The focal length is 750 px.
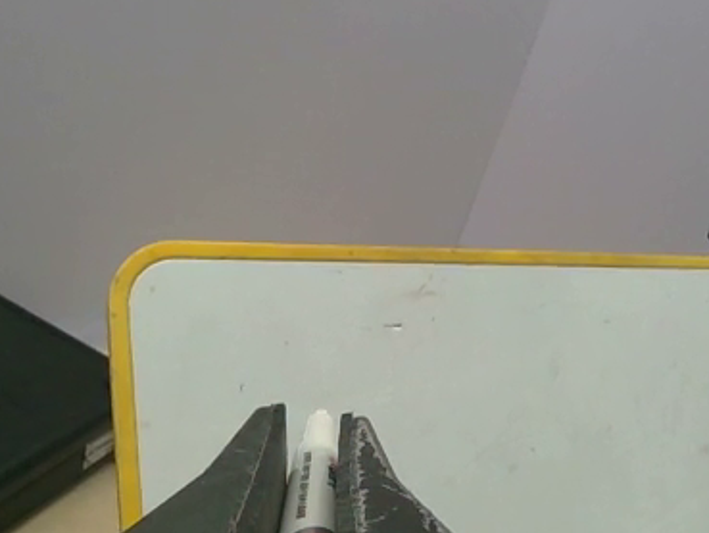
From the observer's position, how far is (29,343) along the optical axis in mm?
588

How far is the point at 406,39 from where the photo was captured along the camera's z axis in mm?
808

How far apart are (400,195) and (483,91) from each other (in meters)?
0.16

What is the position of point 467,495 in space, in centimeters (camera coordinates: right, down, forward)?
(3.9, 7.8, 25.3)

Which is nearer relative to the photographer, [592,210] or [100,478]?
[100,478]

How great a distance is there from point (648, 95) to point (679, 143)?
0.217 ft

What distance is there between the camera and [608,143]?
0.86m

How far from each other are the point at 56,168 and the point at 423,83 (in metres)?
0.41

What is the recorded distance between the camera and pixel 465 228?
1022 mm

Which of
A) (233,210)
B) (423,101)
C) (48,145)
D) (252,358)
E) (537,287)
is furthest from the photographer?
(423,101)

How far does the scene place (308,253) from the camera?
25.2 centimetres

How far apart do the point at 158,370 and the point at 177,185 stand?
20.78 inches

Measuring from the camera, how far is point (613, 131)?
0.85 meters

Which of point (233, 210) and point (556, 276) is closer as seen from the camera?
point (556, 276)

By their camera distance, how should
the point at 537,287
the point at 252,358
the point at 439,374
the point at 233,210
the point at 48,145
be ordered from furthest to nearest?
the point at 233,210 → the point at 48,145 → the point at 537,287 → the point at 439,374 → the point at 252,358

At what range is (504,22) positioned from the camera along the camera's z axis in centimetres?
88.4

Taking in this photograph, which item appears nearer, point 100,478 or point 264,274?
point 264,274

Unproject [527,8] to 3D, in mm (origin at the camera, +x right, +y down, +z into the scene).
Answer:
(203, -302, 896)

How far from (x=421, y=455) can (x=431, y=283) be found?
0.06 metres

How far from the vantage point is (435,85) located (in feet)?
2.84

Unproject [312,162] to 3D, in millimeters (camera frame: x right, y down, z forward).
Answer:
(-45, -110, 811)

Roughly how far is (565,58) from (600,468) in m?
0.72

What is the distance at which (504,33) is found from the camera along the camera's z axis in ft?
2.93
